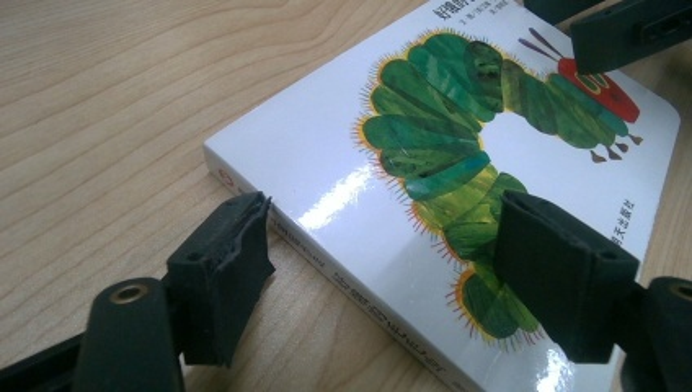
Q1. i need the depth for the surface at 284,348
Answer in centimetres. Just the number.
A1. 9.8

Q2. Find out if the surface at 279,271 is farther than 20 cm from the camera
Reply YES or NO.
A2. NO

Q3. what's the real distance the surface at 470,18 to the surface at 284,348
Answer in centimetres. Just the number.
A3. 16.7

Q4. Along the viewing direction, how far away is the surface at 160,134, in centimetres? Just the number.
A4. 12.0

